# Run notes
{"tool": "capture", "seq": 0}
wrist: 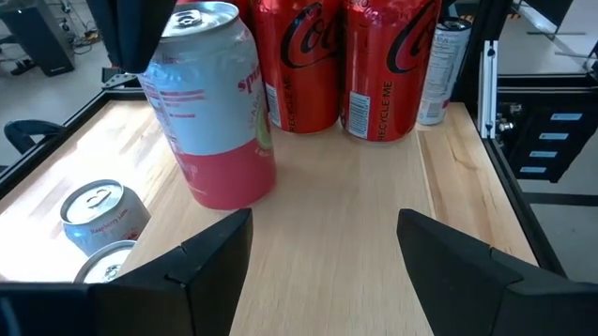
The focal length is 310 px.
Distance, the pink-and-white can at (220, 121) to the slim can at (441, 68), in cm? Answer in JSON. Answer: {"estimate_cm": 39}
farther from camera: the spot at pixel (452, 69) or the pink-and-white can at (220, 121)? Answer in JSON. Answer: {"estimate": "spot at pixel (452, 69)"}
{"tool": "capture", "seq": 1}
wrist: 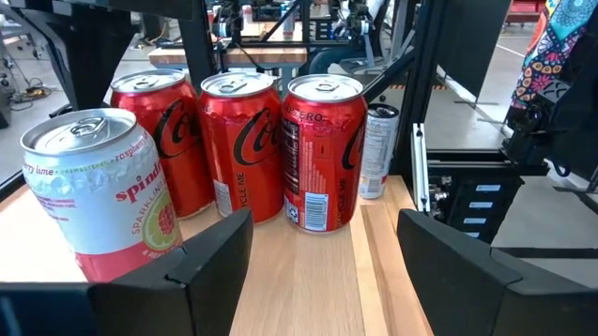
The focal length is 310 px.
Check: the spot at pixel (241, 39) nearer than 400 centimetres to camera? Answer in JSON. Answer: {"estimate": true}
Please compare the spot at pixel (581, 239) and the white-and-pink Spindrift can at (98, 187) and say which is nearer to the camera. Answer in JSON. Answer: {"estimate": "white-and-pink Spindrift can at (98, 187)"}
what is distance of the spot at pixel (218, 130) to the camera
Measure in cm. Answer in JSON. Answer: {"estimate_cm": 22}
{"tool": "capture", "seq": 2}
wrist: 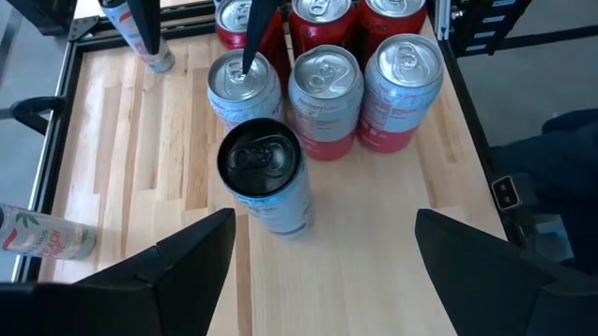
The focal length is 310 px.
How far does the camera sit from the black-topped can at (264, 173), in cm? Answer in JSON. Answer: {"estimate_cm": 19}
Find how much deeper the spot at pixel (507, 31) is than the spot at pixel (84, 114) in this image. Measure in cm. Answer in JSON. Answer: {"estimate_cm": 11}
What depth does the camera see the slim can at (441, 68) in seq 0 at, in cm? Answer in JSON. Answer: {"estimate_cm": 44}
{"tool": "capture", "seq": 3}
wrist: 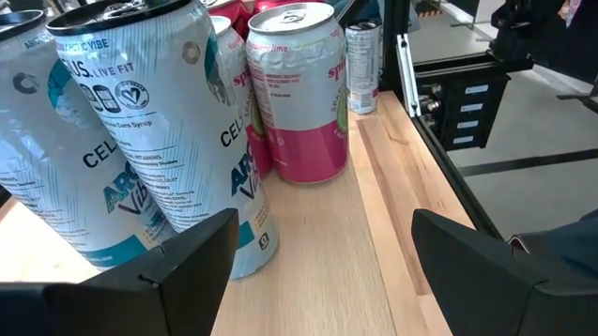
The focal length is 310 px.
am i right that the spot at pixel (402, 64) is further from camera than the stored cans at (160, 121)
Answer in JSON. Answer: {"estimate": true}
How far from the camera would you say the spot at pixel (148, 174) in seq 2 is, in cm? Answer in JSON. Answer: {"estimate_cm": 53}
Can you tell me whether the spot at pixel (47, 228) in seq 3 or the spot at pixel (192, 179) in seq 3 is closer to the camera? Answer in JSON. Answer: {"estimate": "spot at pixel (192, 179) in seq 3"}
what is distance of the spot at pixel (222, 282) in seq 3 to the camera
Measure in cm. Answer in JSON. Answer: {"estimate_cm": 9}
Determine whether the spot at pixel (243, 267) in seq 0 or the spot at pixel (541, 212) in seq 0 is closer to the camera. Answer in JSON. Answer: {"estimate": "spot at pixel (243, 267) in seq 0"}
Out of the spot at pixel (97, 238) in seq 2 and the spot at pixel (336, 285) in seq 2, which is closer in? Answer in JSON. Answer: {"estimate": "spot at pixel (336, 285) in seq 2"}
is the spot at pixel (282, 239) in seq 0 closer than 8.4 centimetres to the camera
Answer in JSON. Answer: {"estimate": false}
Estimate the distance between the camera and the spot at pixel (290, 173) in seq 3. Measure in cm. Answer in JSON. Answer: {"estimate_cm": 24}
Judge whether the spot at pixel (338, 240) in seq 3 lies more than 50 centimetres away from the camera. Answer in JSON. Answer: {"estimate": false}
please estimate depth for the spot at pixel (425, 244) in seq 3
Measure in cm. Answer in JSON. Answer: {"estimate_cm": 10}
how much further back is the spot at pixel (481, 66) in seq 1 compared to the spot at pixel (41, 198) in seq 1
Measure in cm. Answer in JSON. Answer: {"estimate_cm": 294}
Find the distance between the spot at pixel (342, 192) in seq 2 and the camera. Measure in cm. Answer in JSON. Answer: {"estimate_cm": 34}
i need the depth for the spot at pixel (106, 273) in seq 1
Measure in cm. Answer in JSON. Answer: {"estimate_cm": 19}
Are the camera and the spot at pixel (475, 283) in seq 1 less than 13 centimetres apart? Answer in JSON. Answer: {"estimate": true}
